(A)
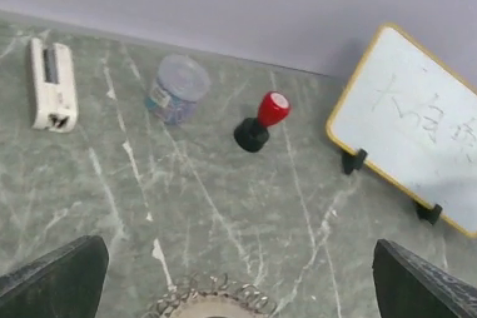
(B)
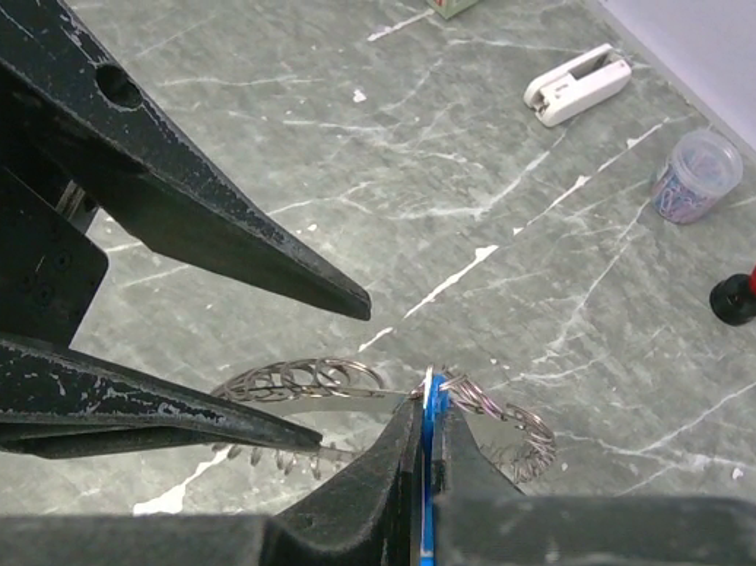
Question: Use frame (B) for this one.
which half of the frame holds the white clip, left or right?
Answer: Right.

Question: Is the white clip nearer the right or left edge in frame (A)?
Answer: Left.

